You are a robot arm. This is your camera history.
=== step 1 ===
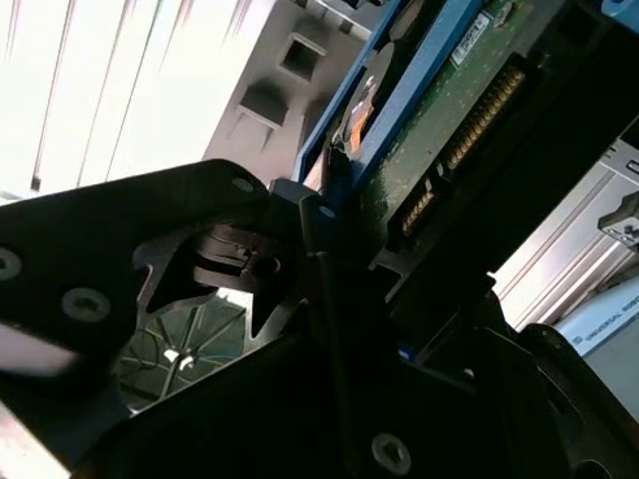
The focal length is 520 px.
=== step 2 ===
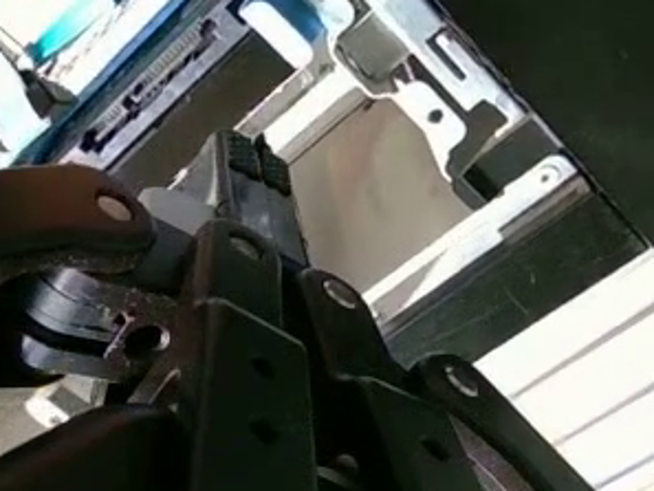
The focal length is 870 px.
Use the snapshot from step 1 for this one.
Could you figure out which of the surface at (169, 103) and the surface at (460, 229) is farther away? surface at (169, 103)
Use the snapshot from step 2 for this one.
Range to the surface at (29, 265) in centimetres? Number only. 9.7
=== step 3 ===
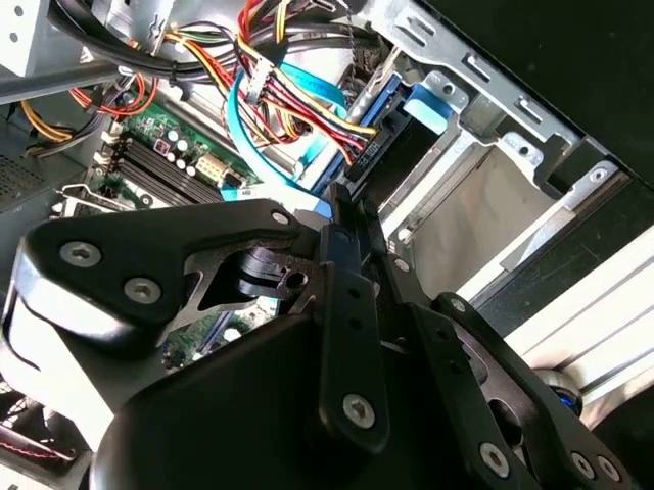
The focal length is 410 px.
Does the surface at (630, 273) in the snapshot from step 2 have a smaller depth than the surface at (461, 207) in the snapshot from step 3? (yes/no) no
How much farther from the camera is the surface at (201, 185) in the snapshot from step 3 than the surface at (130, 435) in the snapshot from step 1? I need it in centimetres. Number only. 26.0
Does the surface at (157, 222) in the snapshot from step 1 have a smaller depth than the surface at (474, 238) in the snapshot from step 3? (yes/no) yes
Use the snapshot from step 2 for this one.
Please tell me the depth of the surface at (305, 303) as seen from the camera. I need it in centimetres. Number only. 12.0
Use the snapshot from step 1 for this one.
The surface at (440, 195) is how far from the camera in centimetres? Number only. 10.8
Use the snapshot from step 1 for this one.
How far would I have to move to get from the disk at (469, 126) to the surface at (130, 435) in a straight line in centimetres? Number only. 8.3
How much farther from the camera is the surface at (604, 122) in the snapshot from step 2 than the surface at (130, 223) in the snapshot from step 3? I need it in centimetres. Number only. 8.8
